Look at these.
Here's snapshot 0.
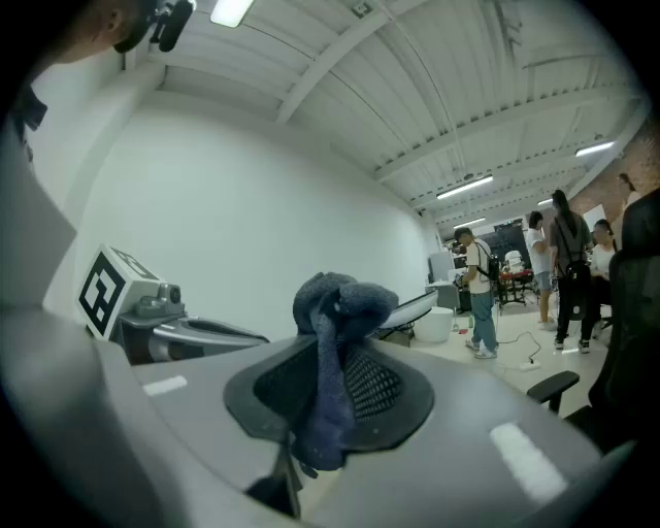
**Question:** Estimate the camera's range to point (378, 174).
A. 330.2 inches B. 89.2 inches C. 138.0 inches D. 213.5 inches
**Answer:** B

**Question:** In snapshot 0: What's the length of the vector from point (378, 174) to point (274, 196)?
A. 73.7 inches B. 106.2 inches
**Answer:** A

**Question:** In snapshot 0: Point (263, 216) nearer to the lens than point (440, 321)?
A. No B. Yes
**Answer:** B

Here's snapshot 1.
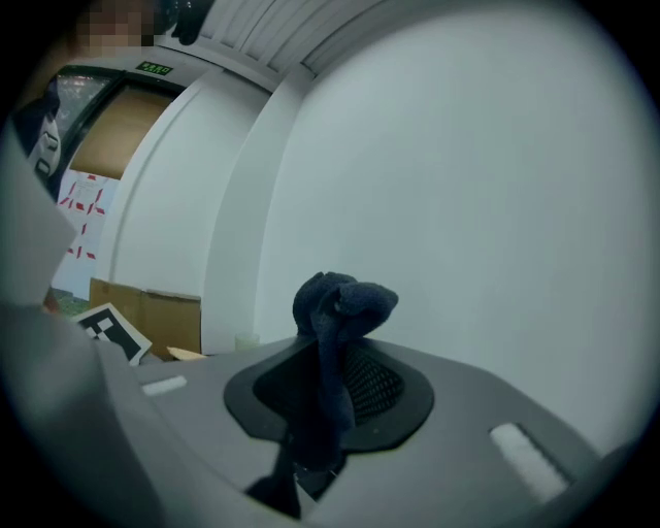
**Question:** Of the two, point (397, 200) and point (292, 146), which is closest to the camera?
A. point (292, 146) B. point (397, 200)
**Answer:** B

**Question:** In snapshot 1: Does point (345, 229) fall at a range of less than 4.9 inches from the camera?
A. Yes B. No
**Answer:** B

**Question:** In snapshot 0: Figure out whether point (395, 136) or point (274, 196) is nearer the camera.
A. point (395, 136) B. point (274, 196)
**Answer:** B

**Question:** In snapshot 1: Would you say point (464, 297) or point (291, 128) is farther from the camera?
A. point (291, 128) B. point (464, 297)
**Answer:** A

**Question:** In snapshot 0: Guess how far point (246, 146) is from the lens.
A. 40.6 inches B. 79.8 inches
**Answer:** A

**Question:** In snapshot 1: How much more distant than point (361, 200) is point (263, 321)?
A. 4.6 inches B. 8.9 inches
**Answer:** B

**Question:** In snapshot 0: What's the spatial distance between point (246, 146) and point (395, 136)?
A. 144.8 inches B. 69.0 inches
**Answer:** B

